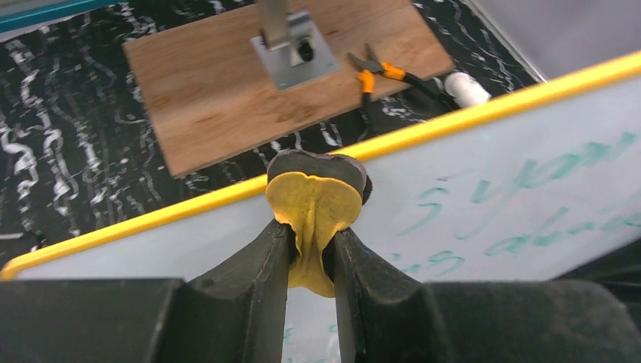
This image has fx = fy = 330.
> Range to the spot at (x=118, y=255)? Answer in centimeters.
Somewhere near 16.1 cm.
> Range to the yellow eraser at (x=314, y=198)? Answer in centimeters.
Somewhere near 12.2 cm.
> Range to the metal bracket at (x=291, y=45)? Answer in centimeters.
Somewhere near 42.9 cm.
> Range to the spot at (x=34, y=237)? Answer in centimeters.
Somewhere near 38.1 cm.
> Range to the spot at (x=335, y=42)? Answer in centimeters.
Somewhere near 49.1 cm.
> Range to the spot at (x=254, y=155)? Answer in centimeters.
Somewhere near 43.8 cm.
